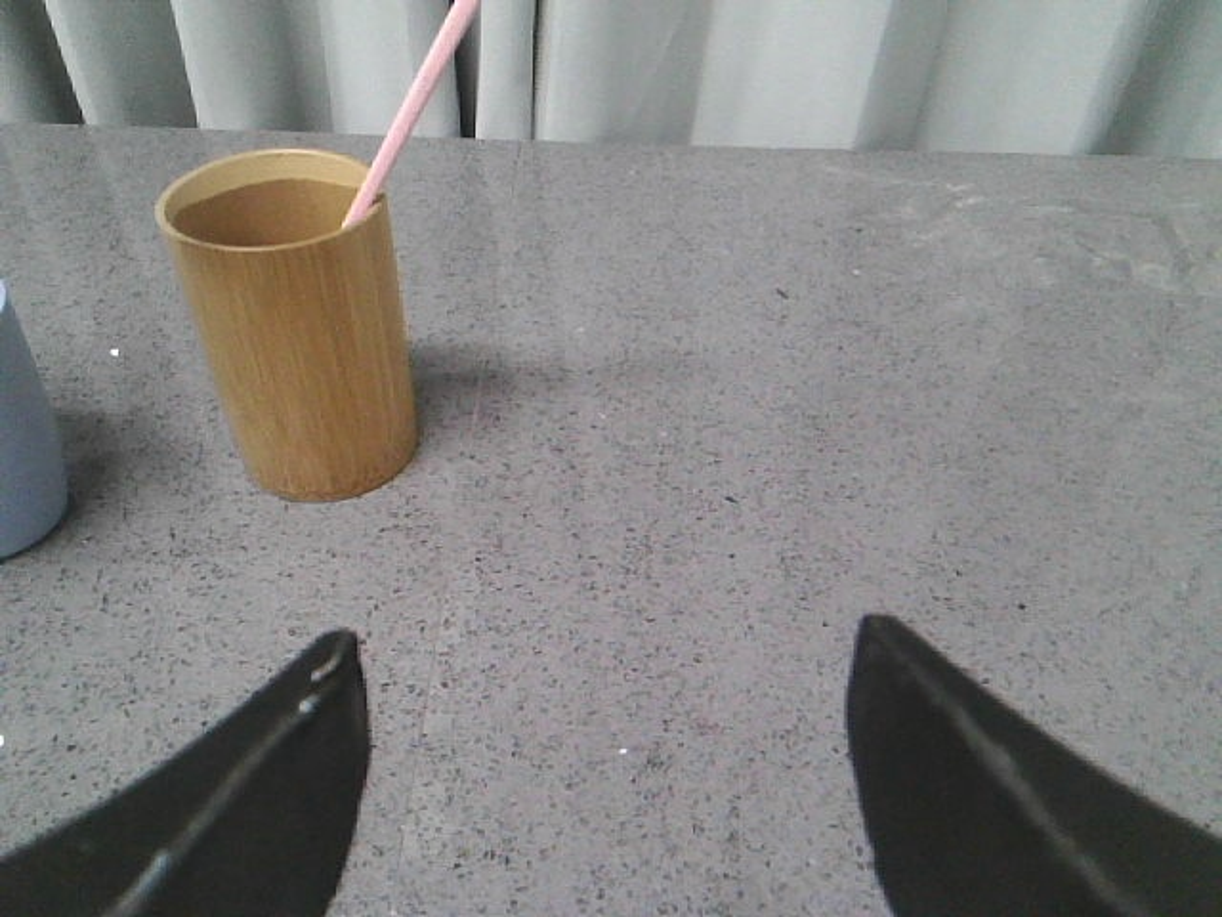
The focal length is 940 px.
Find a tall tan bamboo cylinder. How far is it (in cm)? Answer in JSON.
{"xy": [294, 300], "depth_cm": 34.1}
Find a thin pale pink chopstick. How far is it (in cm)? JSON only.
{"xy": [371, 186], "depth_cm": 35.2}
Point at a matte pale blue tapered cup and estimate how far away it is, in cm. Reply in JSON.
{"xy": [31, 457], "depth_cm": 37.0}
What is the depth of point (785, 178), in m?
0.65
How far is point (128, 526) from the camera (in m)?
0.40
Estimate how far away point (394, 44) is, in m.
0.64
